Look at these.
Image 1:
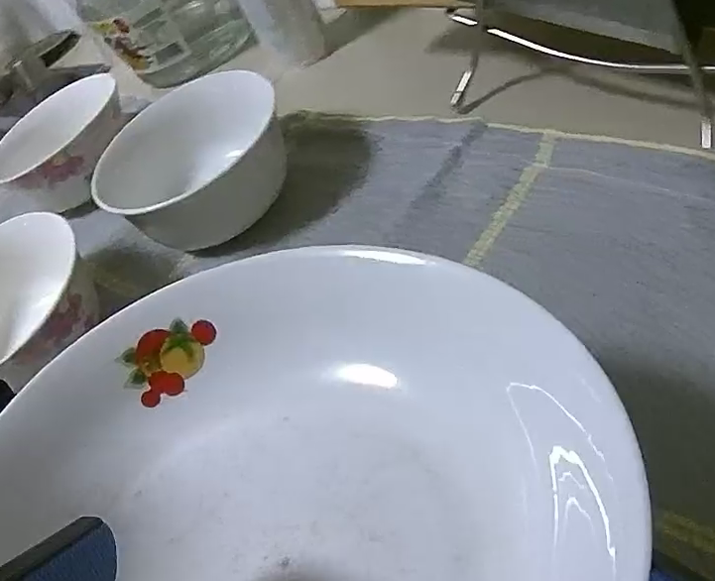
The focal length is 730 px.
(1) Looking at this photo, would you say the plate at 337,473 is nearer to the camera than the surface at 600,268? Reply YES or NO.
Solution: YES.
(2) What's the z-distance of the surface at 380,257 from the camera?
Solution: 17.9 centimeters.
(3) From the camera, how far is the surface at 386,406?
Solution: 17.5 centimeters.
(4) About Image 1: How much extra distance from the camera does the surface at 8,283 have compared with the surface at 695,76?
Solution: 10.6 centimeters.
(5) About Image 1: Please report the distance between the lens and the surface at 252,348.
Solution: 19.1 centimeters.
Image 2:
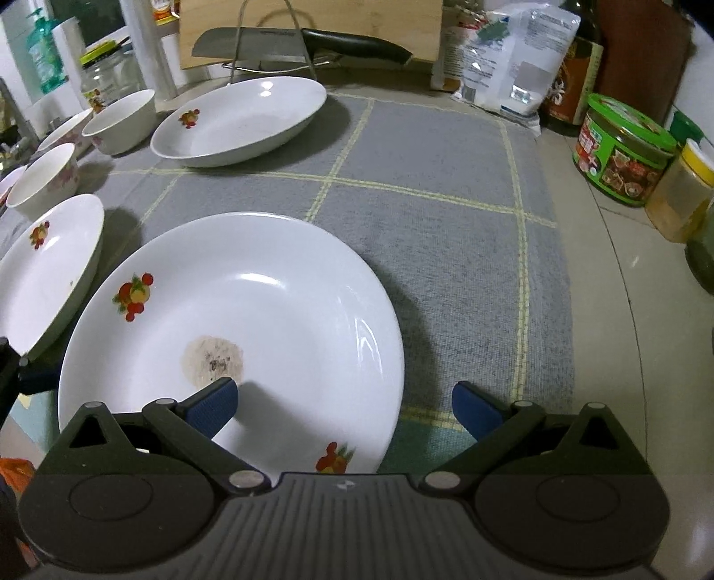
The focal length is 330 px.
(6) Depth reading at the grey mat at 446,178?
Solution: 23.4 centimeters.
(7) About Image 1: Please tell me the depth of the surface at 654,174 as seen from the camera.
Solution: 30.1 centimeters.
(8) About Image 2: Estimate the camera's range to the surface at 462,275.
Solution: 18.4 centimeters.
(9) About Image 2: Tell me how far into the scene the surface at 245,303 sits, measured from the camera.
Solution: 17.3 centimeters.
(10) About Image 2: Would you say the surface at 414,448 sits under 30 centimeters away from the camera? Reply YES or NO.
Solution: YES.
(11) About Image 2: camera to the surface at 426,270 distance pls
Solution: 18.7 centimeters.
